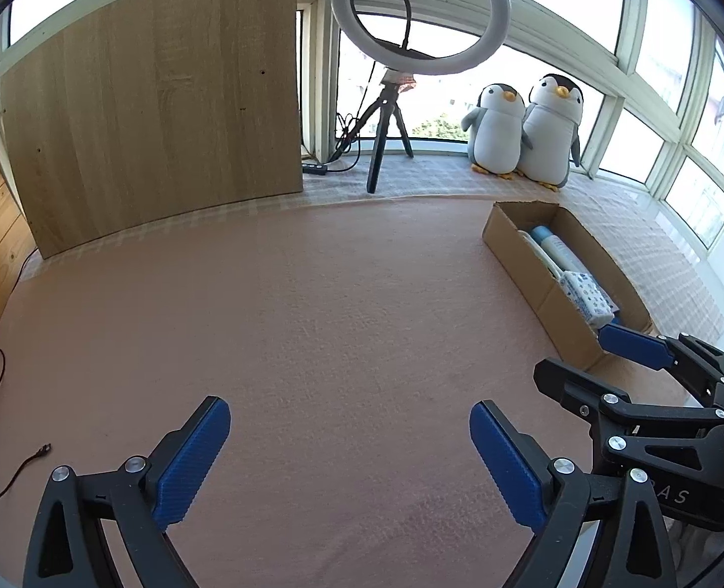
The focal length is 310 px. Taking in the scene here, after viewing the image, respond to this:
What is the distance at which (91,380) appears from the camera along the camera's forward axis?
236 mm

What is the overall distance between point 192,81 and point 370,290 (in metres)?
0.40

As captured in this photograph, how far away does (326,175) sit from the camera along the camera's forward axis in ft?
1.74

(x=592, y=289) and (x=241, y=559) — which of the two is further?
(x=592, y=289)

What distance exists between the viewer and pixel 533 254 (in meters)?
0.33

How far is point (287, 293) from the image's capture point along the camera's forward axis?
0.34 metres

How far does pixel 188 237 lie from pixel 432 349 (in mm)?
369

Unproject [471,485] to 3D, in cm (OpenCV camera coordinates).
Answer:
(9.7, 16.5, 21.7)

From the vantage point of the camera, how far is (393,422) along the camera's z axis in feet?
0.83

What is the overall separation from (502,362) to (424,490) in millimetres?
161

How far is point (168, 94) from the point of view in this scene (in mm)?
310

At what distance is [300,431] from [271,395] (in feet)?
0.14

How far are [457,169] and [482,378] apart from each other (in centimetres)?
48.7

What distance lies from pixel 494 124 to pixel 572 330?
0.47 meters

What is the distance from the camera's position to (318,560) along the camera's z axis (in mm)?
169

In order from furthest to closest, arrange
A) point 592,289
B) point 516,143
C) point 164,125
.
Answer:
point 516,143, point 164,125, point 592,289

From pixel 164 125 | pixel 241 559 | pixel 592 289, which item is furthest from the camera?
pixel 164 125

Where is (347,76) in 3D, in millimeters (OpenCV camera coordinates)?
(-23, -424, 486)

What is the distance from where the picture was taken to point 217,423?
0.09 m

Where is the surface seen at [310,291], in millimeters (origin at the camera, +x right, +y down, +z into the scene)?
(-58, -4, 346)

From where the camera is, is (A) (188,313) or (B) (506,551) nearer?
(B) (506,551)

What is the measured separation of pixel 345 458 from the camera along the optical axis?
0.23 metres

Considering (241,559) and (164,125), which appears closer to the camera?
(241,559)
